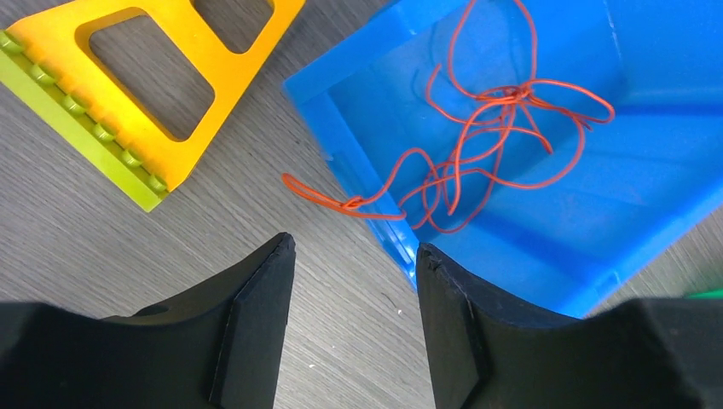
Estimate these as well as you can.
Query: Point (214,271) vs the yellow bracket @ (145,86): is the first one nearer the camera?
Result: Nope
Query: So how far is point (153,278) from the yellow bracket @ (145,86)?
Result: 4.3 in
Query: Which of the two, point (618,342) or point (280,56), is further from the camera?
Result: Point (280,56)
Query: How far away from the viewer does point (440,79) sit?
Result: 9.2 in
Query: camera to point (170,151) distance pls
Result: 7.4 in
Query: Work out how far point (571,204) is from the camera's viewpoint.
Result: 8.2 in
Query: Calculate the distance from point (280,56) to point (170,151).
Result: 3.1 in
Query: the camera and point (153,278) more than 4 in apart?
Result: Yep
